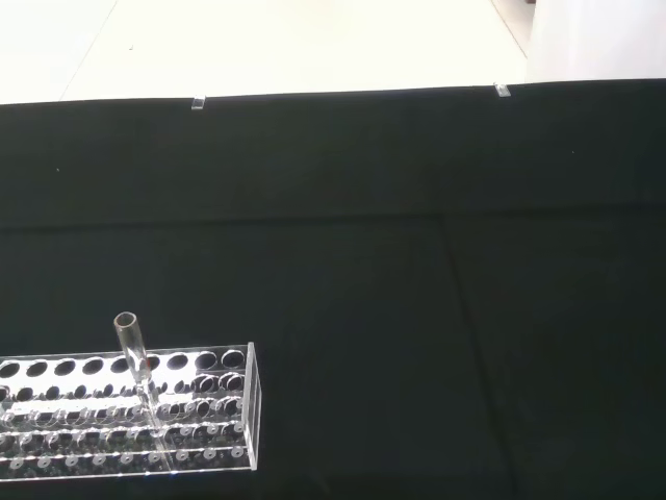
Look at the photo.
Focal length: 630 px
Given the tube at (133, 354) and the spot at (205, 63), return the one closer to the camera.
the tube at (133, 354)
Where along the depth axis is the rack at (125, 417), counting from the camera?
53.3 cm
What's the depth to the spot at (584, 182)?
85.5 cm
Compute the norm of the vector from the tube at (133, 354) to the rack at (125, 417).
7.3 cm
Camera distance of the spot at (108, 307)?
68.9 cm
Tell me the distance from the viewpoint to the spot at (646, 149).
91.6 cm
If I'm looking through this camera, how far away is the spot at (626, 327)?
66.3 cm
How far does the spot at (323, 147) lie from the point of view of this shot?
92.8 cm
